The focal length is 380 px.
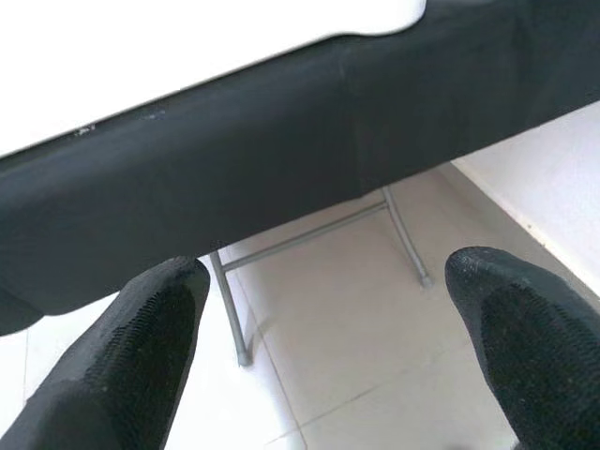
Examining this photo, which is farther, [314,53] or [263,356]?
[263,356]

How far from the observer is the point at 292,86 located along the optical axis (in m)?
0.28

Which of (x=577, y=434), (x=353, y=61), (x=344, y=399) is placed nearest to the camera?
(x=577, y=434)

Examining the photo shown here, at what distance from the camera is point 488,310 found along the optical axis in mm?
82

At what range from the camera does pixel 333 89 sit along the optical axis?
11.31 inches

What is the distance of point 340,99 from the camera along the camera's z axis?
0.29 metres

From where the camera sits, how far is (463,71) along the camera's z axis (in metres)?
0.30

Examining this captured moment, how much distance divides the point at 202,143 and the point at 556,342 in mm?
269

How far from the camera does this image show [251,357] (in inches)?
35.76

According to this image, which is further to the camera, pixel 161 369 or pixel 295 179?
pixel 295 179

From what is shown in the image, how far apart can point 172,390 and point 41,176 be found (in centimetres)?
27.6

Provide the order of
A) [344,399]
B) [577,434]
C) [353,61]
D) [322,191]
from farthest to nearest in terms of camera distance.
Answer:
1. [344,399]
2. [322,191]
3. [353,61]
4. [577,434]

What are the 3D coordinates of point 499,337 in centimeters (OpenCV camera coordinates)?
(4.0, 2.3, 7.8)

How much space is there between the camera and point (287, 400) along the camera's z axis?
84.4cm

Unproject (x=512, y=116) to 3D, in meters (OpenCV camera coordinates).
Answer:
(0.194, -0.102, 0.354)

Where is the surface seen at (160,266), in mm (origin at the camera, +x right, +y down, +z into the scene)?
(-33, 9, 88)

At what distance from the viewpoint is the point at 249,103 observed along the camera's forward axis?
0.924 feet

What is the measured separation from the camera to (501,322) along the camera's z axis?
7.8cm

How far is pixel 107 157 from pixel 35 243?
109 millimetres

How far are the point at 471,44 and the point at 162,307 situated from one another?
30.6 centimetres

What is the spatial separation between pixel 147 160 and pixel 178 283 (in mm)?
234

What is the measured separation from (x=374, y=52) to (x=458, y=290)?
0.23 m
